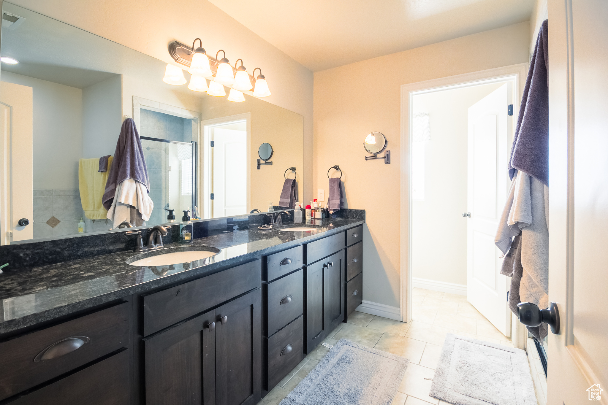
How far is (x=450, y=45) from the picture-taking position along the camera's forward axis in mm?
2396

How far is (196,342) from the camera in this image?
117 centimetres

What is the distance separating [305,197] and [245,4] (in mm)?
1702

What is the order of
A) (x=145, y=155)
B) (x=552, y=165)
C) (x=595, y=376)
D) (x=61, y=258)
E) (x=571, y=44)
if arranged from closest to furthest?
(x=595, y=376)
(x=571, y=44)
(x=552, y=165)
(x=61, y=258)
(x=145, y=155)

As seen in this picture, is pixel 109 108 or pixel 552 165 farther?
pixel 109 108

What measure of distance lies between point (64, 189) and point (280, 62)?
198 centimetres

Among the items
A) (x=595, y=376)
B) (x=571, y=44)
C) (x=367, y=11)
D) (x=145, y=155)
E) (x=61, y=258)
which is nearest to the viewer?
(x=595, y=376)

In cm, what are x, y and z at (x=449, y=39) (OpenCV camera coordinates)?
(121, -136, 239)

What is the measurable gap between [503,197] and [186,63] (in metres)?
2.56

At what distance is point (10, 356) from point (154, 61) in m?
1.50

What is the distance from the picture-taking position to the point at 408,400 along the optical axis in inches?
64.9

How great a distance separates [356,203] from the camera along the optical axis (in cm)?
287

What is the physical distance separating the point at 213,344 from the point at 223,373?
6.7 inches

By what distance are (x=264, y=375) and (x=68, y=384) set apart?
102 centimetres

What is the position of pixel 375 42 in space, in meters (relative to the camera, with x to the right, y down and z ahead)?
(0.61, -1.36, 2.45)

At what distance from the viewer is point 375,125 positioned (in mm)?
2744

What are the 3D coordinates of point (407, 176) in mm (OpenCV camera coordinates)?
(939, -236, 2596)

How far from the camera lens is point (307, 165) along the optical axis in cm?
298

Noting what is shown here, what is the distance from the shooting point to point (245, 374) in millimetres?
1432

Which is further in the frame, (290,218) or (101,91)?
(290,218)

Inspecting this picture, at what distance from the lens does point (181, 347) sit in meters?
1.11

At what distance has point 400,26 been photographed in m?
2.21
